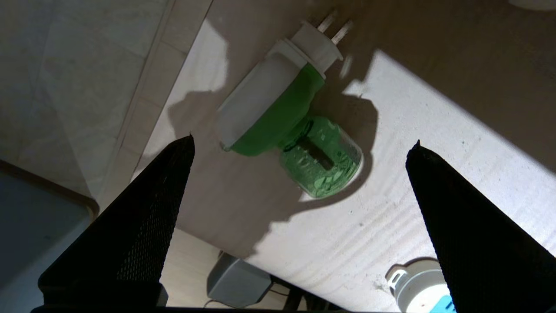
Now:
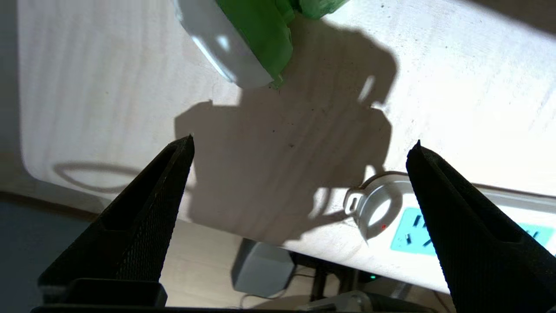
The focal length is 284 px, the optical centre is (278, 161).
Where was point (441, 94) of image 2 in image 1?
hidden
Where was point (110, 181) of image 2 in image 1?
[197, 221]
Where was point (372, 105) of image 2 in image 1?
hidden
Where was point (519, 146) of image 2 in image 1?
hidden
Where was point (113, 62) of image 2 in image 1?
hidden
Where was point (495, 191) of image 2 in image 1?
hidden
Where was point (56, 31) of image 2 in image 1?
[201, 102]
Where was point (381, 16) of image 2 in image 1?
[458, 150]
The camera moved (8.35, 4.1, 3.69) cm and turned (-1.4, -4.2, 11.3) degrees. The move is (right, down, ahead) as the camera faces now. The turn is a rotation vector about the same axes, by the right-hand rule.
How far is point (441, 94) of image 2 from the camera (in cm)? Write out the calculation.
In image 1: hidden, so can't triangulate
Depth: about 17.2 cm
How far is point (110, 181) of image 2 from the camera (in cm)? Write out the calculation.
In image 1: (197, 221)
Lens distortion: small
Without the rotation = (197, 221) rotated by (1.4, 4.2, -11.3) degrees = (232, 225)
Parallax in x = 232 - 110 = 122 px
Pixels from centre = 232 - 278 = -46 px
Depth = (focal length * move right - pixels from centre * move ahead) / parallax = (284 * 8.35 - (-46) * 3.69) / 122 = (2371.4 - (-169.74)) / 122 = 2541.14 / 122 = 20.8 cm
